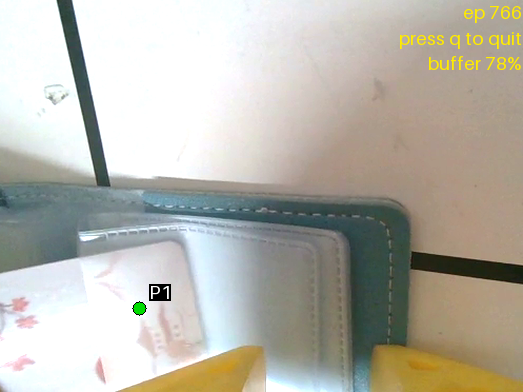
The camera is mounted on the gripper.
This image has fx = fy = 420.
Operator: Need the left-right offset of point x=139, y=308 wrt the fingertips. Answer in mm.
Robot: Left by 41 millimeters.
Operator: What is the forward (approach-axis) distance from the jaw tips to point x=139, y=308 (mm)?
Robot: 5 millimeters.
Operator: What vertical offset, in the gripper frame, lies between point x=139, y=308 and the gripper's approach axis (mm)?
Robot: Up by 12 millimeters.
